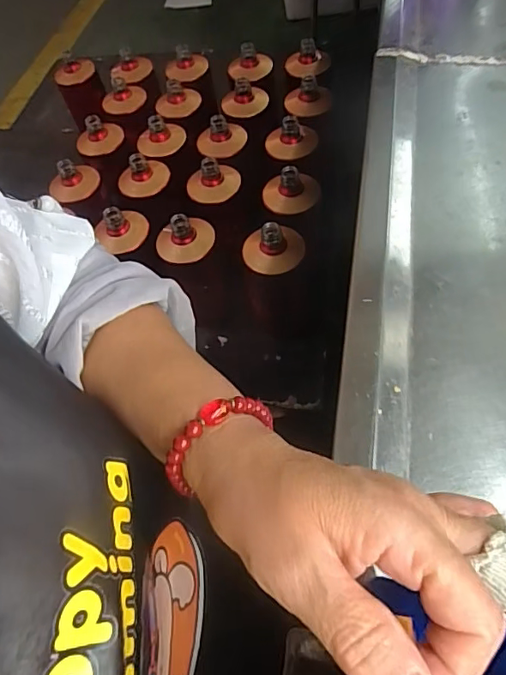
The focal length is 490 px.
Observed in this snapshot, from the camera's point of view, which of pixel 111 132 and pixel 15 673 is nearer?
pixel 15 673

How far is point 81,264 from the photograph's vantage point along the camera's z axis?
1.007 ft

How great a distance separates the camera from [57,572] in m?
0.175

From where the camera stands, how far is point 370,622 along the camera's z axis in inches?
6.59

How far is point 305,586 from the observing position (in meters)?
0.174

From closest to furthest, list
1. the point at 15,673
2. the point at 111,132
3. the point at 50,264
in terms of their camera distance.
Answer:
the point at 15,673, the point at 50,264, the point at 111,132

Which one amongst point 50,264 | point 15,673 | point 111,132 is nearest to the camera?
point 15,673

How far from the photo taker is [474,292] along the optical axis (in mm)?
716

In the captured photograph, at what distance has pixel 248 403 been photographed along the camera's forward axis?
9.33 inches

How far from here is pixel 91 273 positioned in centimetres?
30.3

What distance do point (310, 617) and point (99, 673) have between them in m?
0.077

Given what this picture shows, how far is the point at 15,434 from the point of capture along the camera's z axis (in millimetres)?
188

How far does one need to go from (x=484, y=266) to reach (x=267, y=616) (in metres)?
0.550

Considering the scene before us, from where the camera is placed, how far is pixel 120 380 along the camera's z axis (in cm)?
26.2

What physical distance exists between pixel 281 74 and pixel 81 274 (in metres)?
0.710

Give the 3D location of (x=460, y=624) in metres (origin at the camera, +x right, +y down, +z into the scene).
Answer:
(0.065, 0.088, 0.171)

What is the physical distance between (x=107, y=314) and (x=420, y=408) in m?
0.204

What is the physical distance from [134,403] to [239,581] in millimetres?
144

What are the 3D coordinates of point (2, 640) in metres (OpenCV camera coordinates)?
(-0.076, 0.088, 0.156)

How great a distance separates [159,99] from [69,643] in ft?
2.688

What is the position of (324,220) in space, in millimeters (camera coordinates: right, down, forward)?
(125, -219, 868)
